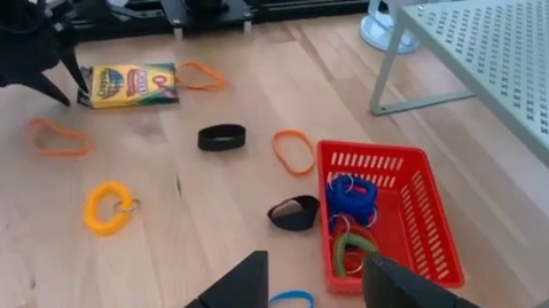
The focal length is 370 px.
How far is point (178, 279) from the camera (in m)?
0.33
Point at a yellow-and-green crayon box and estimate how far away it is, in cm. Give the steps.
Location: (125, 85)
Endpoints: (90, 87), (175, 83)
Apparent span = sqrt((175 - 90)^2 + (87 - 83)^2) = 85 px
Real span: about 9.9 cm
Depth = focal length * real span / apparent span = 370 * 9.9 / 85 = 43.1 cm
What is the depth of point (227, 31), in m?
0.57
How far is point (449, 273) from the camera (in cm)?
31.0
